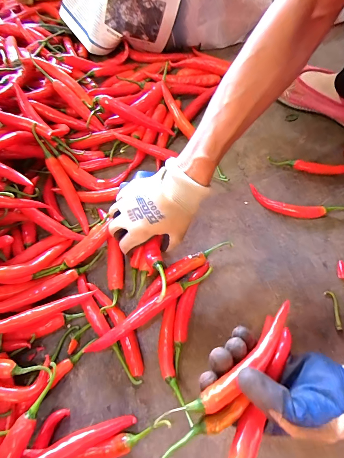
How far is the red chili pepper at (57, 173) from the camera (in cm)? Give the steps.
Edge pixels: (32, 127), (89, 228)
Actual size ≈ 17.8 cm
Size in the image = sqrt((89 - 32)^2 + (228 - 127)^2) = 116 px
Focal length ≈ 270 px
Distance = focal length * actual size / size in the image = 270 * 17.8 / 116 = 41.4 cm
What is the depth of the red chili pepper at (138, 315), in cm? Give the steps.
Edge pixels: (97, 351), (210, 267)
Actual size ≈ 17.9 cm
Size in the image = sqrt((210 - 97)^2 + (351 - 267)^2) = 141 px
Distance = focal length * actual size / size in the image = 270 * 17.9 / 141 = 34.3 cm
